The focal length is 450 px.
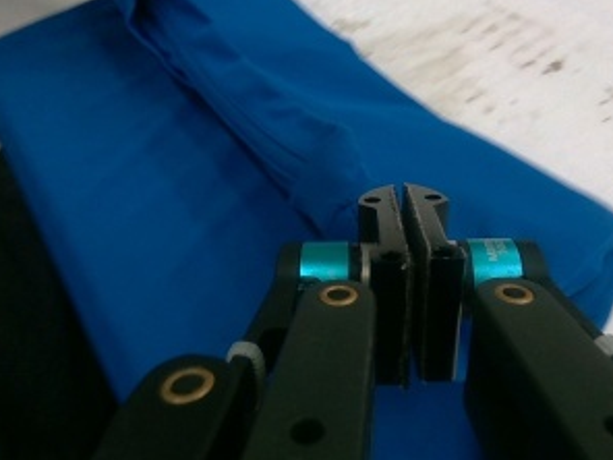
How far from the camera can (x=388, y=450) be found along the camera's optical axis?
0.421 feet

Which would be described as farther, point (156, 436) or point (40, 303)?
point (40, 303)

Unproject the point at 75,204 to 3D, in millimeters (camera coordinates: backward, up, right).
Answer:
(-194, 11, -94)

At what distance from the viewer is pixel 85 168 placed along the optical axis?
0.204 metres

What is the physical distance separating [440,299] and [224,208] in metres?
0.120

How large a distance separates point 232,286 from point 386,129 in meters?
0.088

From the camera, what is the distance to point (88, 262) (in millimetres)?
179

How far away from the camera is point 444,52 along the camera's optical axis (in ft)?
0.780

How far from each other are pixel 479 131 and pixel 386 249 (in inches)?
5.57

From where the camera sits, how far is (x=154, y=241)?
179mm

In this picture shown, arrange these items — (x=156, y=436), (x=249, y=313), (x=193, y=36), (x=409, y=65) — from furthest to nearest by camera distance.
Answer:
(x=409, y=65) > (x=193, y=36) > (x=249, y=313) > (x=156, y=436)

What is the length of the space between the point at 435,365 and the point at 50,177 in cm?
18.5

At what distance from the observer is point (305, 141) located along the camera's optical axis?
0.525ft

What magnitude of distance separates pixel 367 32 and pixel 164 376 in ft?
0.788

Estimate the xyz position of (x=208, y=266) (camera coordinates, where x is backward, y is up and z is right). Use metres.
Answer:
(-0.171, -0.013, -0.036)

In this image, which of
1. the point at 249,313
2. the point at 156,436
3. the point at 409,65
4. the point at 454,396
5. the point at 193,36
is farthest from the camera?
the point at 409,65

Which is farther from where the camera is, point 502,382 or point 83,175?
point 83,175

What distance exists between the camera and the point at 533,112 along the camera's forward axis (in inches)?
8.13

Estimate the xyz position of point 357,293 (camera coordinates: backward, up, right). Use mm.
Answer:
(-73, -10, 8)

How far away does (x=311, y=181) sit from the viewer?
14.5 cm

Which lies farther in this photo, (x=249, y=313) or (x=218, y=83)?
(x=218, y=83)

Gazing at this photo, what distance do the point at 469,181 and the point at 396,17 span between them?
14.2cm

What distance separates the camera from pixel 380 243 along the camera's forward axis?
0.288ft
